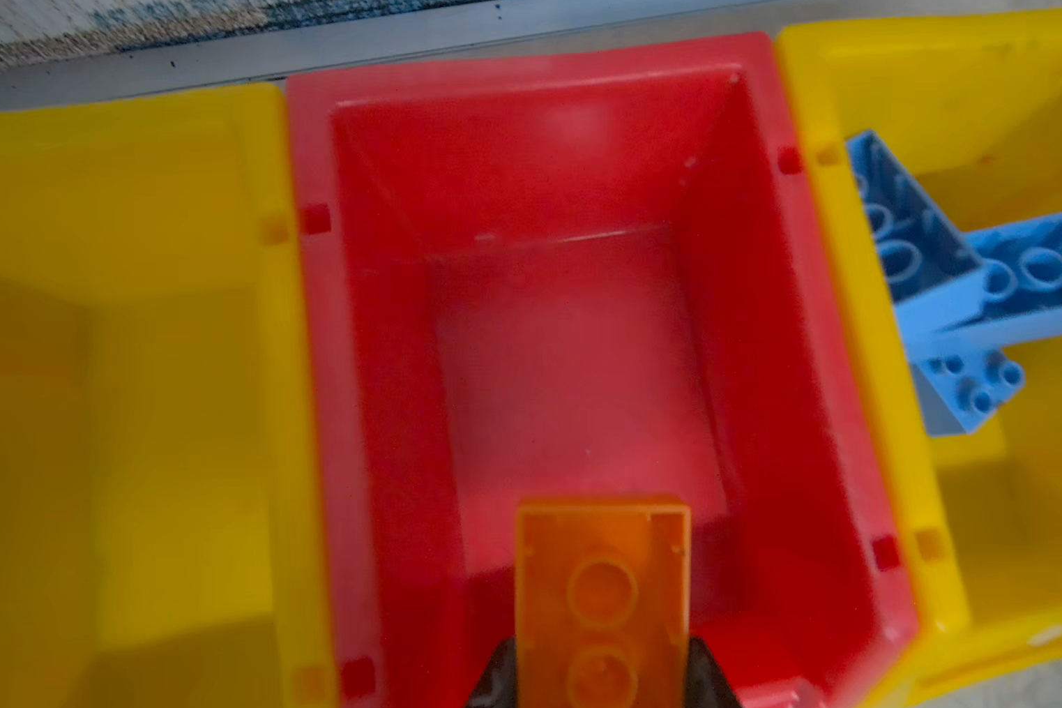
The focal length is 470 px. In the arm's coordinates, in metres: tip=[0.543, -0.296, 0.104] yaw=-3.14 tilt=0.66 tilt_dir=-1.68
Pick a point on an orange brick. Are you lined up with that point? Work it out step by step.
Orange brick: at (602, 566)
Spot straight below the gripper: (594, 660)
Gap right in the image ≈ 0.000 m
Gap up in the image ≈ 0.019 m
Image right, in the arm's axes = (cos(yaw), sin(yaw)) = (cos(-3.14), sin(-3.14)) = (-1.000, -0.002)
Image up, in the arm's axes = (-sin(yaw), cos(yaw)) = (0.002, -1.000)
Move = gap right · image right + gap up · image up = 0.000 · (-1.000, -0.002) + 0.019 · (0.002, -1.000) = (0.000, -0.019) m
Target = tip + move = (0.543, -0.296) + (0.000, -0.019) = (0.543, -0.315) m
Distance to move = √(0.000² + (-0.019)²) = 0.019 m
Lined up (within 0.02 m)? 0.019 < 0.02, so yes
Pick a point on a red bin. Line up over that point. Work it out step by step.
Red bin: at (752, 349)
Spot straight below the gripper: (594, 660)
Gap right in the image ≈ 0.050 m
Gap up in the image ≈ 0.069 m
Image right, in the arm's axes = (cos(yaw), sin(yaw)) = (cos(-3.14), sin(-3.14)) = (-1.000, -0.002)
Image up, in the arm's axes = (-sin(yaw), cos(yaw)) = (0.002, -1.000)
Move = gap right · image right + gap up · image up = 0.050 · (-1.000, -0.002) + 0.069 · (0.002, -1.000) = (-0.050, -0.069) m
Target = tip + move = (0.543, -0.296) + (-0.050, -0.069) = (0.493, -0.365) m
Distance to move = √((-0.050)² + (-0.069)²) = 0.085 m
Already lined up (within 0.02 m)? 0.085 ≥ 0.02, so no
